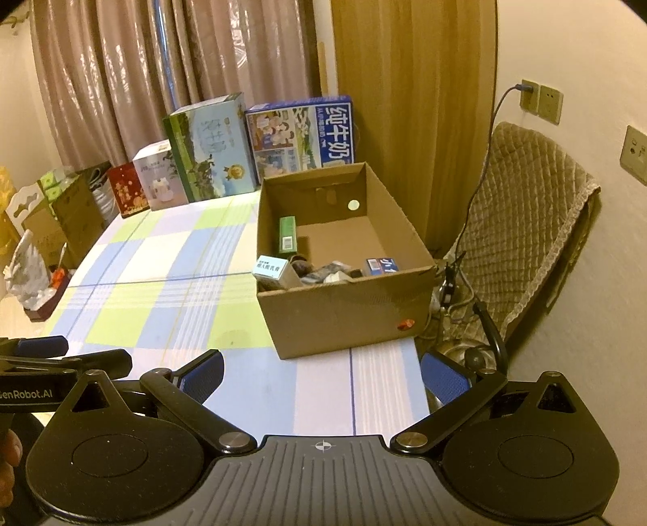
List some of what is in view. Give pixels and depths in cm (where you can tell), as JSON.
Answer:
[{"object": "open cardboard box", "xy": [344, 320], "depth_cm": 37.5}, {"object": "green packet", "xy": [287, 229], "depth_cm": 55.1}, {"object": "checked table", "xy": [162, 279], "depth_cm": 57.8}, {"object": "small blue box", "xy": [382, 265]}, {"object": "pale blue carton", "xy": [272, 268], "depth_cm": 32.9}]

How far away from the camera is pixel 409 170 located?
0.90 meters

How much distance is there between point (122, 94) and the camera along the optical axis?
122.1cm

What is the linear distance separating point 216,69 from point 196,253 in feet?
4.18

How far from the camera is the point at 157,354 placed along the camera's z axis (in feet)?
1.44

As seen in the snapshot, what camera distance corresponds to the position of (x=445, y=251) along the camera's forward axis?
3.737 feet

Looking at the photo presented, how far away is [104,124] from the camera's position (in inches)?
50.63

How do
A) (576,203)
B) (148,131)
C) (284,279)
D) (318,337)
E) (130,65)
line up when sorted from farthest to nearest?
1. (148,131)
2. (130,65)
3. (576,203)
4. (318,337)
5. (284,279)

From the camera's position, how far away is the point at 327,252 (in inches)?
23.07

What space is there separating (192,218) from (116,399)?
0.77 metres

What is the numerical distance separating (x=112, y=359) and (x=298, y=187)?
505 mm

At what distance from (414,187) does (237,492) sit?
1.02 metres

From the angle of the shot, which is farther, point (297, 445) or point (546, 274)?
point (546, 274)

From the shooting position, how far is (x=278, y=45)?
1.23m

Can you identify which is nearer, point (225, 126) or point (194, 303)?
point (194, 303)

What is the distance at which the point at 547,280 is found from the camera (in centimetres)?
62.8

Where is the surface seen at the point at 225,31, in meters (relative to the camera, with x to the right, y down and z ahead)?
(-0.493, -1.272, 1.107)

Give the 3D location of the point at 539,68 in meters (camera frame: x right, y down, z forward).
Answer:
(0.554, -0.539, 0.475)
